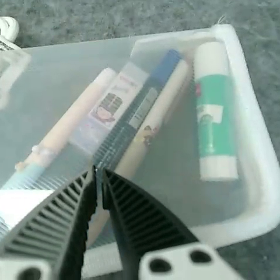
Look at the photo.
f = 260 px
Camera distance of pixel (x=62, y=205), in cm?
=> ~9.7 cm
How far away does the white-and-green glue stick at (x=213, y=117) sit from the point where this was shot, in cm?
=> ~15.3 cm
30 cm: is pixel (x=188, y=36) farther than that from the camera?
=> No
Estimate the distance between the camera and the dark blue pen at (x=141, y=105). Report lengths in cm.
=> ~15.6 cm
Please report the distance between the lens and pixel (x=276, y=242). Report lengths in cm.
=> ~13.7 cm
